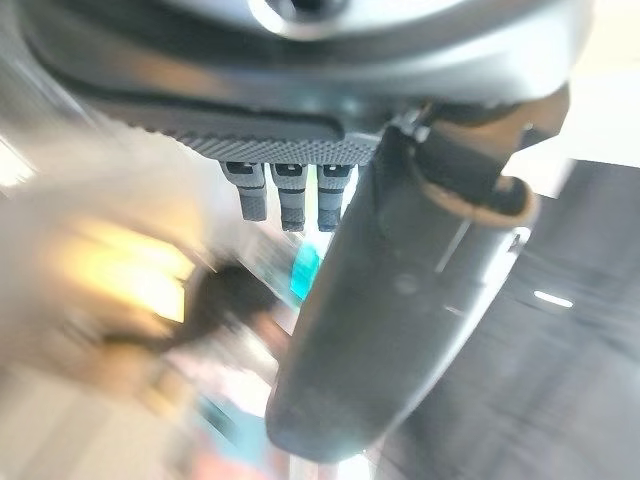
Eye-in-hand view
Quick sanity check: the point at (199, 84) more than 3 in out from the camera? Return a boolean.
False
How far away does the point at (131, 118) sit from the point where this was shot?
About 2.4 in.
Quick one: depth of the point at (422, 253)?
About 2.2 in.
